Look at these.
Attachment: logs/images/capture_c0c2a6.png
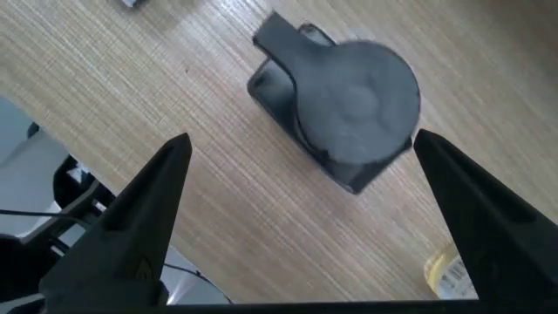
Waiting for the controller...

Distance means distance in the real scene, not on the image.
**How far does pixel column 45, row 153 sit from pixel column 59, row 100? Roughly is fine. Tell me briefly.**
It comes to 66 centimetres.

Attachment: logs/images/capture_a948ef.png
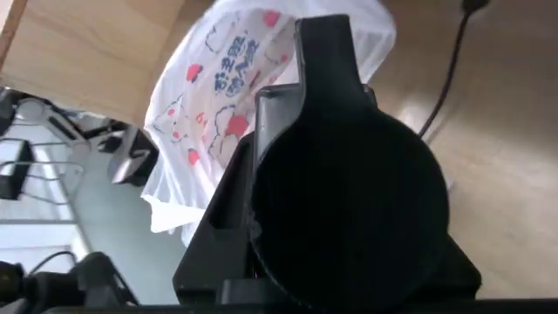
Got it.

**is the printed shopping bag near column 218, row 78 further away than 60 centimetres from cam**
nope

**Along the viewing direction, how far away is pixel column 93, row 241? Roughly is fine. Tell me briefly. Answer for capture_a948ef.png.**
215 centimetres, roughly.

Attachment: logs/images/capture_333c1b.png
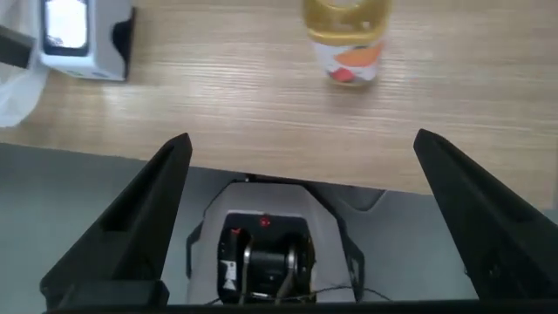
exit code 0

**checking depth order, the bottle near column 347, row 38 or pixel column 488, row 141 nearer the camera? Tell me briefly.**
The bottle near column 347, row 38 is in front.

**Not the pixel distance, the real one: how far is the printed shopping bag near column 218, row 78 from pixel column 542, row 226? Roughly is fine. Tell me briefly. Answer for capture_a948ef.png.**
About 39 centimetres, straight-line.

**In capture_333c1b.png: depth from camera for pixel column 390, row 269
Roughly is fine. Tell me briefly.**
That's 95 centimetres.

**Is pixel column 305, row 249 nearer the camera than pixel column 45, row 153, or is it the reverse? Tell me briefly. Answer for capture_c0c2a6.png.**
Pixel column 305, row 249 is in front.

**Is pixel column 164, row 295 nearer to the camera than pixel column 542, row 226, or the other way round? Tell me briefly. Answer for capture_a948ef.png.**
Going with pixel column 542, row 226.

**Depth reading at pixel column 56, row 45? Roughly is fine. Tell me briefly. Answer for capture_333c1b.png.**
About 38 centimetres from the camera.

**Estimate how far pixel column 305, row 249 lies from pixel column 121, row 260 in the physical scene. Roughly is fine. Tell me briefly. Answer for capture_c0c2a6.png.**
Roughly 17 centimetres in a straight line.

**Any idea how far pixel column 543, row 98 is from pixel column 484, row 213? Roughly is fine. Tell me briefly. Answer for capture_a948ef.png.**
11 centimetres or so.

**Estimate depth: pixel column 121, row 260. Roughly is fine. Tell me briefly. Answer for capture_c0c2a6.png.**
Approximately 7 centimetres.

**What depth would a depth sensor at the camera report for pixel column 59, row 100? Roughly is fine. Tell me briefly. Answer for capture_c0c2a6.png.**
21 centimetres.

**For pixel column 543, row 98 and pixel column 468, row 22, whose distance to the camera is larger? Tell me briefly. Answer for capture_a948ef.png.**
Pixel column 468, row 22 lies farther out.

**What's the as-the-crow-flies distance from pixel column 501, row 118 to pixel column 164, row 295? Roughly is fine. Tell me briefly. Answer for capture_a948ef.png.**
Somewhere around 171 centimetres.

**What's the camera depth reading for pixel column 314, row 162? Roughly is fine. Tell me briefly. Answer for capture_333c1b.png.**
Somewhere near 35 centimetres.

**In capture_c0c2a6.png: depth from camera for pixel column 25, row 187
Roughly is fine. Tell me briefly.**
Roughly 73 centimetres.

